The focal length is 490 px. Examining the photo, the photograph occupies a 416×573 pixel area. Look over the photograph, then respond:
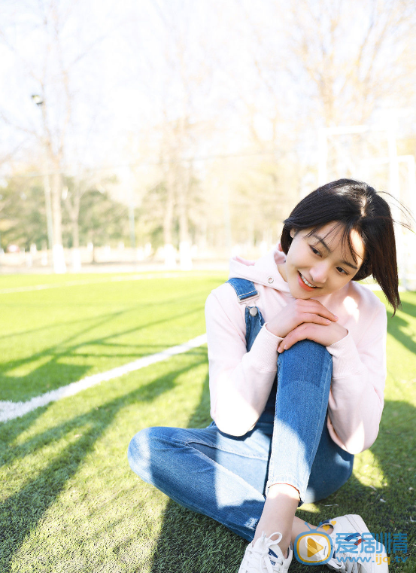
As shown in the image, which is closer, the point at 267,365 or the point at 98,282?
the point at 267,365

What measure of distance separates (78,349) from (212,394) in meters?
3.32

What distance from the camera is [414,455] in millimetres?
2283

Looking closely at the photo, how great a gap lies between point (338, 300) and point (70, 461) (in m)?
1.40

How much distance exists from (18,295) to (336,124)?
12269 millimetres

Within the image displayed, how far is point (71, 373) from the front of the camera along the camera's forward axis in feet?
12.4

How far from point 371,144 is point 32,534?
1370cm

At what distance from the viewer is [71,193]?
34.4m

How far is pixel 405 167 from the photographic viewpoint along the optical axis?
16.8 meters

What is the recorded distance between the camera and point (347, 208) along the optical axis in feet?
4.66

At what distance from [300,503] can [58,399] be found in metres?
2.14

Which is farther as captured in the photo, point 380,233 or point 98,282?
point 98,282

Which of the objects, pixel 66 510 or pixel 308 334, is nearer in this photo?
pixel 308 334

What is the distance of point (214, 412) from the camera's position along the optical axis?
5.21ft

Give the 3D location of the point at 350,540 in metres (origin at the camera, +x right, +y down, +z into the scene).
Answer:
(0.42, 0.74, 1.42)

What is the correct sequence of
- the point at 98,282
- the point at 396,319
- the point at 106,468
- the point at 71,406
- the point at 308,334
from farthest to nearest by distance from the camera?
the point at 98,282 > the point at 396,319 > the point at 71,406 > the point at 106,468 > the point at 308,334

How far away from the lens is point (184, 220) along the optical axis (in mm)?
26703

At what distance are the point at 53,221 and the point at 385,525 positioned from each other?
90.6 feet

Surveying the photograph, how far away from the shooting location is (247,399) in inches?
59.1

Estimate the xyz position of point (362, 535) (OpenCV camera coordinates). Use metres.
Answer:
(0.45, 0.73, 1.42)

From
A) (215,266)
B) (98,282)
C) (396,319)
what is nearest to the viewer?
(396,319)

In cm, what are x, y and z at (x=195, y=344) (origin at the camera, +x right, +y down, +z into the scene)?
(-12, 58, 488)

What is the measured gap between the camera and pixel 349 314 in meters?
1.63
